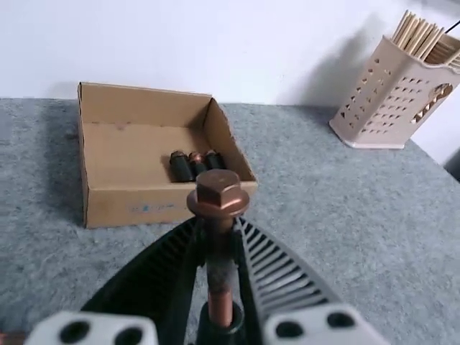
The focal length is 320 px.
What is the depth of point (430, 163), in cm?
57.4
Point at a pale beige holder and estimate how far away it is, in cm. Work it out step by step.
Pixel: (392, 100)
Opposite edges: (365, 147), (420, 60)
Size in pixels = √((420 − 365)² + (147 − 60)²) = 103 px
True size ≈ 15.5 cm
Depth = focal length × true size / size in pixels = 320 × 15.5 / 103 = 48.2 cm
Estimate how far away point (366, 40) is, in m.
0.52
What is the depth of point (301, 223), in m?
0.37
